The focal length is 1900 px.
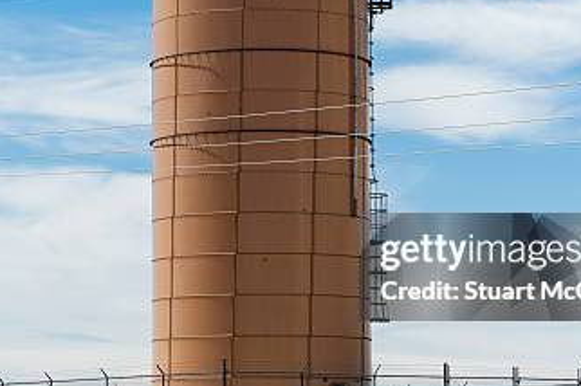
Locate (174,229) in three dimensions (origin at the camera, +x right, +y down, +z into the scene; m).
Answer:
(-3.51, 1.12, 57.31)

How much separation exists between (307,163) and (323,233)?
2.17 m

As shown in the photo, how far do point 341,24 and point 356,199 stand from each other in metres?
5.36

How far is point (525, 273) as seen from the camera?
60744 millimetres

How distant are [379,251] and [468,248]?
11.0 feet

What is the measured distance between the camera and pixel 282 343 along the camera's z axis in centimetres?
5601

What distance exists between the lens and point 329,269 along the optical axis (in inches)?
2241

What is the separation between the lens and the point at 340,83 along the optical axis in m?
57.7

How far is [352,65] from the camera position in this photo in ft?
191

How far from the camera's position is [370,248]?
2320 inches

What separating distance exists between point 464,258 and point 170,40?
11.8 meters

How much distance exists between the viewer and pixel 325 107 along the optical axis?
57134mm

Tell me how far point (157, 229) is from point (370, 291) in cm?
684

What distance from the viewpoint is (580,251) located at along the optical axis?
199 ft

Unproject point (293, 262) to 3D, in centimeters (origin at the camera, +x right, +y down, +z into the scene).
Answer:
(8, 205, 5620)

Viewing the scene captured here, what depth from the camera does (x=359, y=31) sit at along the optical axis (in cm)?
5887

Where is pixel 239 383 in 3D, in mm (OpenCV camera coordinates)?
(-1513, 5594, 56016)

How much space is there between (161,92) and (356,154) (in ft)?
20.6
